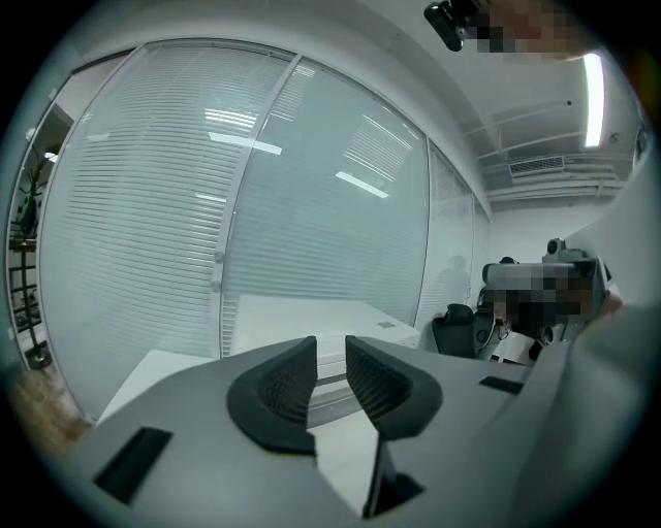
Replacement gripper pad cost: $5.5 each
Operator: Is the gap between the camera and the point located at [301, 310] smaller than 0.2m? True or false?
Robot: False
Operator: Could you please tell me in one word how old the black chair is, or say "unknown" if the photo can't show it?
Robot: Unknown
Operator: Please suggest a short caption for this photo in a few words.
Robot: Gripper view of a bright office
Operator: Let me know the depth of the spot at pixel [319, 162]. I need it in meters.
Robot: That's 0.572m.
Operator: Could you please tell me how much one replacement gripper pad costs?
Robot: One replacement gripper pad costs $5.5.
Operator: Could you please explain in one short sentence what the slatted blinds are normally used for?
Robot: They are normally used to control light and provide privacy.
